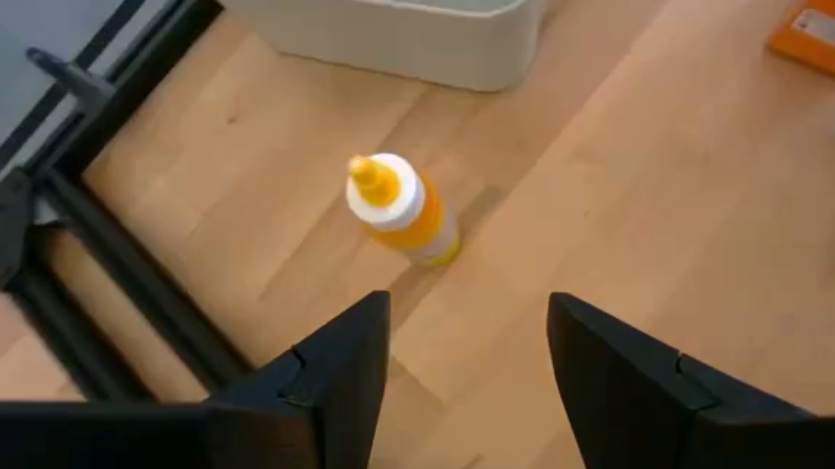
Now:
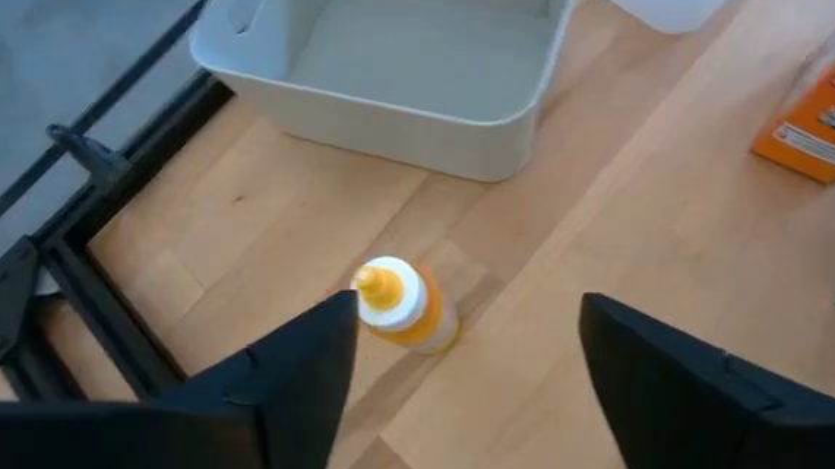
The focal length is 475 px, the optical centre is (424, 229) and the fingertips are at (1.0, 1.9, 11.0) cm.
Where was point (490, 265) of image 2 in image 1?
[490, 176]
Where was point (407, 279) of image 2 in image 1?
[403, 175]
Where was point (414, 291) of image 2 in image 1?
[411, 188]
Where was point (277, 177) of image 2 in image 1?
[270, 97]
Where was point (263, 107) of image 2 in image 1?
[252, 20]
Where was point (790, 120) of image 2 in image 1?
[812, 5]
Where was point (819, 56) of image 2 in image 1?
out of view
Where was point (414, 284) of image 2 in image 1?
[411, 181]
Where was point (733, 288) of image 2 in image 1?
[741, 191]
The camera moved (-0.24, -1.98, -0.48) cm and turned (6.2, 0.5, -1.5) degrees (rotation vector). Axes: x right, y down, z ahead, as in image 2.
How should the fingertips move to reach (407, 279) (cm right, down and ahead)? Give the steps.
Match in image 1: (403, 175)
Lens distortion: small
Without the rotation = (403, 175) rotated by (-6.2, -0.5, 1.5) degrees = (400, 226)
Shift in y = 226 - 279 = -53 px
Pixels from centre = 226 - 229 = -3 px
Depth = (focal length × move down - pixels from centre × move ahead) / shift = (475 × (-1.98) - (-3) × (-0.48)) / (-53) = (-940.5 - 1.44) / (-53) = -941.94 / (-53) = 17.8 cm
Right of the camera = (x - centre x) × depth / focal length = (407 - 424) × 17.8 / 475 = -0.6 cm
Down from the camera = (y - centre y) × depth / focal length = (279 - 229) × 17.8 / 475 = 1.9 cm
From the fingertips = (right, down, depth) - fingertips = (-0.6, 1.9, 17.8) - (1.0, 1.9, 11.0) = (-1.6, 0.0, 6.8) cm
Between the fingers? no
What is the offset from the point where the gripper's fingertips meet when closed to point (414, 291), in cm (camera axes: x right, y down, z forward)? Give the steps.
Match in image 1: (411, 188)
Lens distortion: small
Without the rotation = (411, 188) rotated by (-6.2, -0.5, 1.5) degrees = (407, 239)
Shift in y = 239 - 291 = -52 px
Pixels from centre = 239 - 229 = 10 px
Depth = (focal length × move down - pixels from centre × move ahead) / shift = (475 × (-1.98) - 10 × (-0.48)) / (-52) = (-940.5 - (-4.8)) / (-52) = -935.7 / (-52) = 18.0 cm
Right of the camera = (x - centre x) × depth / focal length = (414 - 424) × 18.0 / 475 = -0.4 cm
Down from the camera = (y - centre y) × depth / focal length = (291 - 229) × 18.0 / 475 = 2.3 cm
From the fingertips = (right, down, depth) - fingertips = (-0.4, 2.3, 18.0) - (1.0, 1.9, 11.0) = (-1.4, 0.4, 7.0) cm
Between the fingers? no
